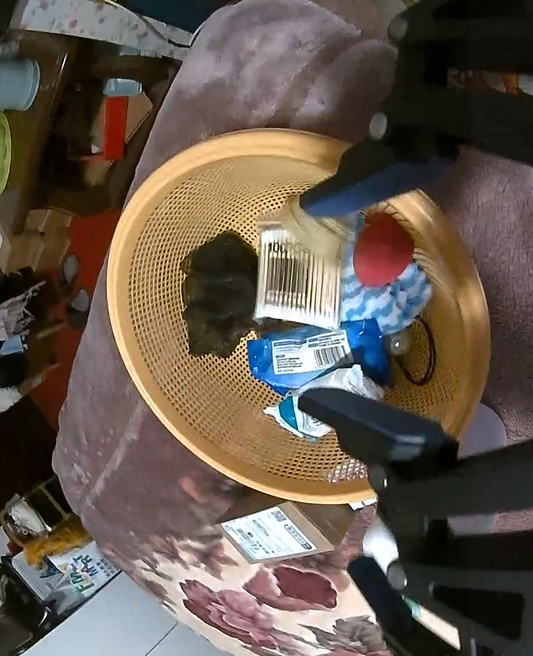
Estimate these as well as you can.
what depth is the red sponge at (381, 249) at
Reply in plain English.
Around 225 mm.
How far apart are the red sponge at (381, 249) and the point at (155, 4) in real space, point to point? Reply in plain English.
That's roughly 780 mm.
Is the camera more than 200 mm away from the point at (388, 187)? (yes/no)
no
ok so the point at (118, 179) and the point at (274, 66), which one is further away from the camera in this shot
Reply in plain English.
The point at (118, 179) is farther.
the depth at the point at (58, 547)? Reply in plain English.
I'd estimate 1250 mm.
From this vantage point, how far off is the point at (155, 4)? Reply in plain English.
Roughly 515 mm.
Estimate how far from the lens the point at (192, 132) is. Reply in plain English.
Around 311 mm.
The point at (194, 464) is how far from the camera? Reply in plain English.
Close to 491 mm.
